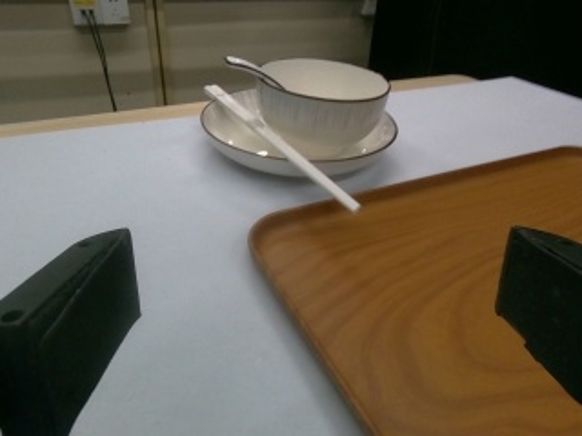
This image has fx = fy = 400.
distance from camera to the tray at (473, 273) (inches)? about 9.8 inches
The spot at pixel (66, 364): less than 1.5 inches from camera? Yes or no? no
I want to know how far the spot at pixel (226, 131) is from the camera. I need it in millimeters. about 384 millimeters
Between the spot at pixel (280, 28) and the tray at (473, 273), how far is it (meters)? about 1.588 meters
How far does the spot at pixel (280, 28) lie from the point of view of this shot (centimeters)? about 160.6 centimeters
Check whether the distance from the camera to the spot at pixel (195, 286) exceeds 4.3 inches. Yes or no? yes
